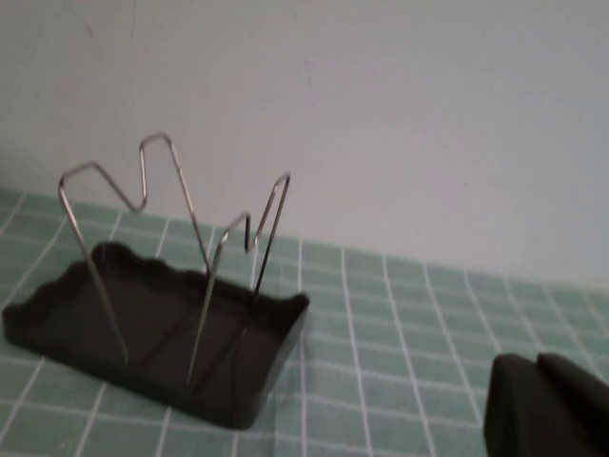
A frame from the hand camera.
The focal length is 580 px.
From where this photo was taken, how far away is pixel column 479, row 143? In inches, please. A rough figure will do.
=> approx. 23 in
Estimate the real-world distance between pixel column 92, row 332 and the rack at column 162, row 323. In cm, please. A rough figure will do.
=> approx. 6 cm
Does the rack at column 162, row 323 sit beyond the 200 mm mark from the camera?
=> yes
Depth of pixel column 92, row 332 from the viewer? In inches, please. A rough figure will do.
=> approx. 18 in
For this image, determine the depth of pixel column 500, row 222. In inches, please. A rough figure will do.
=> approx. 25 in
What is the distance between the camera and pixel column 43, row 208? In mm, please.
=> approx. 595 mm
